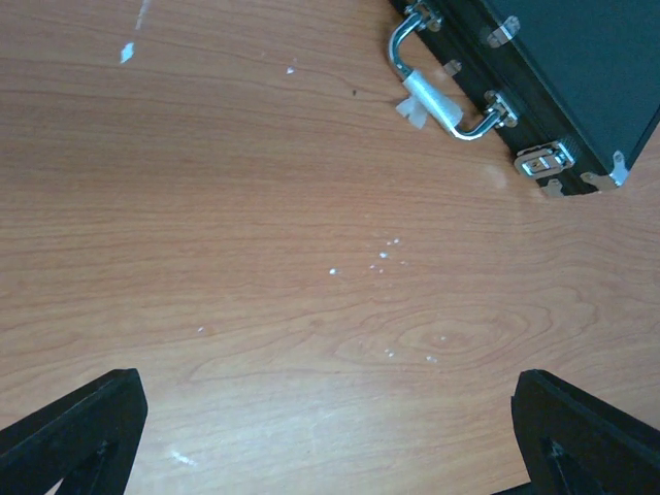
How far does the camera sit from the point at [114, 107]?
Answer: 23.4 centimeters
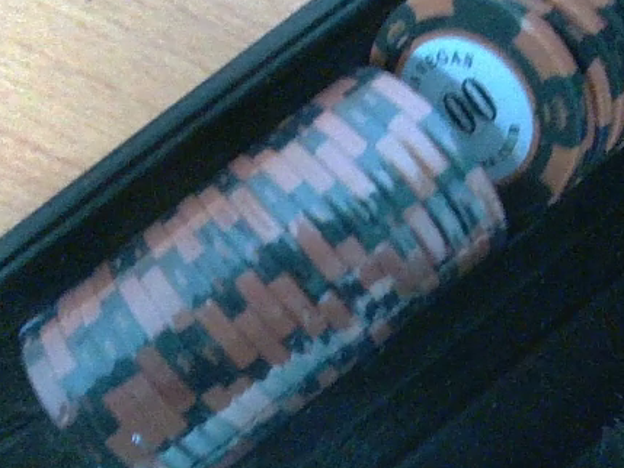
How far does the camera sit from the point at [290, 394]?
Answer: 8.4 centimeters
